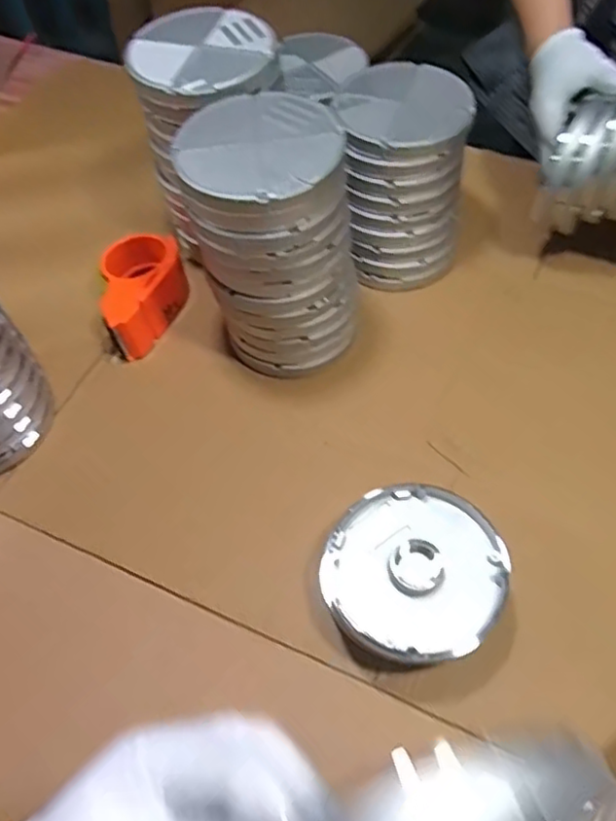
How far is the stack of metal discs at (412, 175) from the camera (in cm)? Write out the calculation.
Edges: (394, 61), (426, 285)
Physical size: about 24.4 cm
Size in the image = sqrt((426 - 394)^2 + (285 - 61)^2) = 226 px
Focal length: about 650 px
Depth = focal length * physical size / size in the image = 650 * 24.4 / 226 = 70.2 cm
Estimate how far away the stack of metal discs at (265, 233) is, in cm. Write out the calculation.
Edges: (238, 95), (316, 369)
Physical size: about 27.0 cm
Size in the image = sqrt((316 - 238)^2 + (369 - 95)^2) = 285 px
Depth = focal length * physical size / size in the image = 650 * 27.0 / 285 = 61.6 cm
